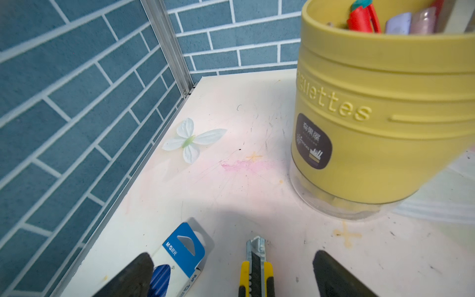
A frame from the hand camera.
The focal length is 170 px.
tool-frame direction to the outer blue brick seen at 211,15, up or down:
up
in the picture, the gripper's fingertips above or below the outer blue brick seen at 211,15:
below
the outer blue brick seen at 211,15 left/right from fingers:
left by 4 centimeters
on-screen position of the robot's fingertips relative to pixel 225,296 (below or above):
above
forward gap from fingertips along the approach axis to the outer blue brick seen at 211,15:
38 centimeters
